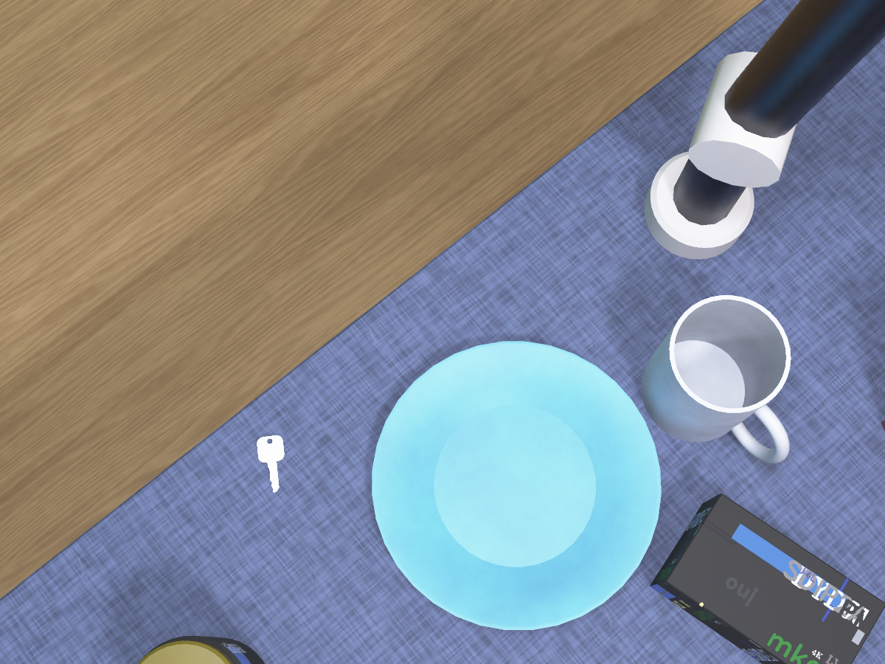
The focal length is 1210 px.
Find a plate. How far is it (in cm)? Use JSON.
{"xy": [516, 485], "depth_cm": 86.9}
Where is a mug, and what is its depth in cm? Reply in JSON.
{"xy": [720, 372], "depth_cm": 89.1}
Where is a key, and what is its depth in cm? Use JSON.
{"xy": [271, 457], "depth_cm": 87.4}
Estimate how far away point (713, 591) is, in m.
0.795
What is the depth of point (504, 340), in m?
0.901
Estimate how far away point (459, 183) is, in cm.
168.6
